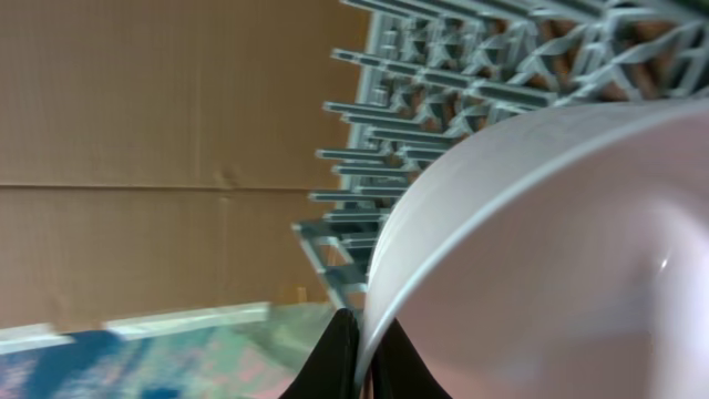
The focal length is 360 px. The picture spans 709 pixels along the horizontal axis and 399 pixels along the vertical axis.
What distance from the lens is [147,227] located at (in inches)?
18.85

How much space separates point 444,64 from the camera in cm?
33.2

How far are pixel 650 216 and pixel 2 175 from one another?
560mm

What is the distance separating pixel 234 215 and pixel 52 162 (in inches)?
8.51

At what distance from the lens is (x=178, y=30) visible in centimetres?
41.2

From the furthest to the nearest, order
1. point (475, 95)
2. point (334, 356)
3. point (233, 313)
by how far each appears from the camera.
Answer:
1. point (233, 313)
2. point (475, 95)
3. point (334, 356)

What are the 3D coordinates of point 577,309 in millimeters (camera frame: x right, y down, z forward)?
(78, 39, 126)

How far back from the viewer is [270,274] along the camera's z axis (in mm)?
587

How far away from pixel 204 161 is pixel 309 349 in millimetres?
415

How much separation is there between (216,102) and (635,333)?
1.523 ft

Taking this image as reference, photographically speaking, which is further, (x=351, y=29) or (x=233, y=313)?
(x=233, y=313)

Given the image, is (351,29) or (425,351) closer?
(425,351)

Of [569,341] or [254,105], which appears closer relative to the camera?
[569,341]

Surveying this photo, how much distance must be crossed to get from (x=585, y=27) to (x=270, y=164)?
1.317 feet

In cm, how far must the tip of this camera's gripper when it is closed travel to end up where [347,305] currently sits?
25.1

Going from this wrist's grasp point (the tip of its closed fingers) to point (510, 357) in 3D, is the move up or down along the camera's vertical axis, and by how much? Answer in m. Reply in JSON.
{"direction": "down", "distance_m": 0.022}

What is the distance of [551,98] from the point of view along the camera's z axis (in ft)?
0.718

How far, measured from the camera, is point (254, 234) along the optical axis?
54.7 cm

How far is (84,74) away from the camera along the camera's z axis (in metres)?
0.391

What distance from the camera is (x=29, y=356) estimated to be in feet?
1.568

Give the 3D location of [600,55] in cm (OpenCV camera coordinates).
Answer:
(14.0, -8.3, 20.4)

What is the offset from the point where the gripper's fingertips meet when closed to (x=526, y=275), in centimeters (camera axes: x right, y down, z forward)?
(6.1, -0.7, 3.1)

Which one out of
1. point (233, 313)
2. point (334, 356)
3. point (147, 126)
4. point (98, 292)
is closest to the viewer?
point (334, 356)

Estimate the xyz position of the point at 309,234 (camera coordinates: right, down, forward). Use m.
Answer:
(-0.058, 0.043, 0.448)

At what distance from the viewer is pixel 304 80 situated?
49.0cm

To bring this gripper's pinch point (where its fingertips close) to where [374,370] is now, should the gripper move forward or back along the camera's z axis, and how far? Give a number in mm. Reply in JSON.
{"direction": "back", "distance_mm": 29}

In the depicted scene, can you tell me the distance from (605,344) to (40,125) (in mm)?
527
